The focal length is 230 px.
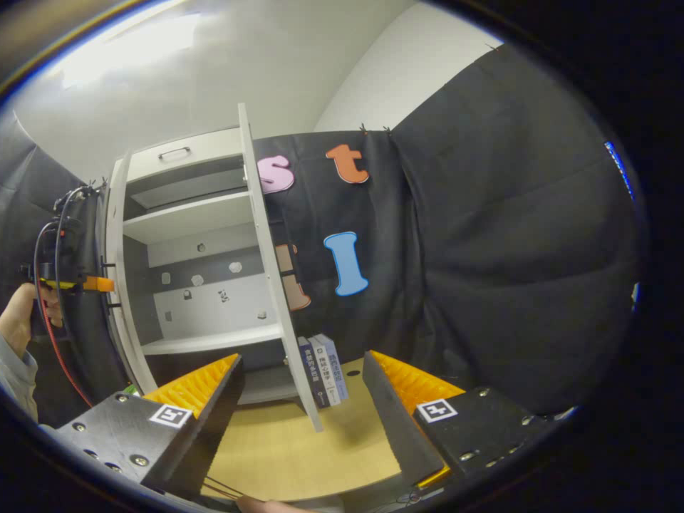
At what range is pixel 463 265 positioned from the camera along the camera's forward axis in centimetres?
91.8

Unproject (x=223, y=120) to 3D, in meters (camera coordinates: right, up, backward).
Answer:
(-1.185, 1.701, -1.812)

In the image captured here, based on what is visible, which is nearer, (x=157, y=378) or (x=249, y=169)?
(x=249, y=169)

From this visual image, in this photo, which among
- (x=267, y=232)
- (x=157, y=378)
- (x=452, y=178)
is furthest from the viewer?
(x=452, y=178)

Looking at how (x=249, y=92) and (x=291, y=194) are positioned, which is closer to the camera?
(x=291, y=194)

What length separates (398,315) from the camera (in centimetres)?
111.3

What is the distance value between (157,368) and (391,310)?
1060 millimetres

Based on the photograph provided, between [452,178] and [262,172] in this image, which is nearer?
[452,178]

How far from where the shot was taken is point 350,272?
1.049 m

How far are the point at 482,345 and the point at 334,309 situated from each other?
2.429 feet

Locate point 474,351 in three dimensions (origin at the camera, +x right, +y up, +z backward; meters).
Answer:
(0.659, -0.495, -0.876)

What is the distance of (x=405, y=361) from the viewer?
1.160 metres

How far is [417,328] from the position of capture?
46.21 inches

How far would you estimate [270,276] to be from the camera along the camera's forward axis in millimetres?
338

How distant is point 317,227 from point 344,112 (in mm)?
1591

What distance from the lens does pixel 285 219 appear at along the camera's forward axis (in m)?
1.007

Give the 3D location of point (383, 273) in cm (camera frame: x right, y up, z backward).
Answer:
(20.1, -8.9, -107.9)

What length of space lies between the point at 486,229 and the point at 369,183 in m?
0.634

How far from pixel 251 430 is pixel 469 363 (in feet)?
3.437

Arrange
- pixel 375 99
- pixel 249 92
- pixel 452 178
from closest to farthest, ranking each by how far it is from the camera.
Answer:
1. pixel 452 178
2. pixel 375 99
3. pixel 249 92

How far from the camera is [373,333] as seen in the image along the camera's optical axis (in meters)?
1.071

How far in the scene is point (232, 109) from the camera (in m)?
1.696

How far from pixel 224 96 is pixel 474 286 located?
256.9 cm
